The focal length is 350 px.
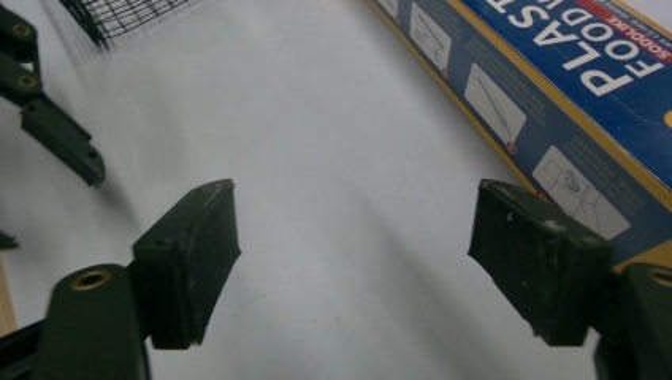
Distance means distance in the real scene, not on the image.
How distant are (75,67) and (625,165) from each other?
1.094 feet

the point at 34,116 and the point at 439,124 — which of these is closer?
the point at 34,116

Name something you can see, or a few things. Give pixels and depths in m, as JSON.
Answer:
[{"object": "basket", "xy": [119, 16], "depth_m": 0.281}, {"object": "box", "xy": [553, 102], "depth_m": 0.121}]

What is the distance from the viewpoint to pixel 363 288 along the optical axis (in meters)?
0.14

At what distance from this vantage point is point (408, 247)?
5.90 inches

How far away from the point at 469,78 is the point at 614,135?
71mm

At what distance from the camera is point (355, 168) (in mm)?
174

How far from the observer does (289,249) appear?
0.16m

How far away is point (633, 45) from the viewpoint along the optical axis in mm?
120

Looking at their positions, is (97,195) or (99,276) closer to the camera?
(99,276)

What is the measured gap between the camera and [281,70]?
0.22 meters

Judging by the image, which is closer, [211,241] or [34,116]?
[211,241]

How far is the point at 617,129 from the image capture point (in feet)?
0.35

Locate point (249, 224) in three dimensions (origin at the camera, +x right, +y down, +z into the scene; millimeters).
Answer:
(-41, 16, 168)

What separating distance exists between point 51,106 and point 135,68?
10.7 cm

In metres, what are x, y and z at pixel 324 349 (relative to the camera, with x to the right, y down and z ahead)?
(-0.004, 0.062, 0.135)

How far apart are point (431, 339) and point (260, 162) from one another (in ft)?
0.39

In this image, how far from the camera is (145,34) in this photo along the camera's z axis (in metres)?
0.26
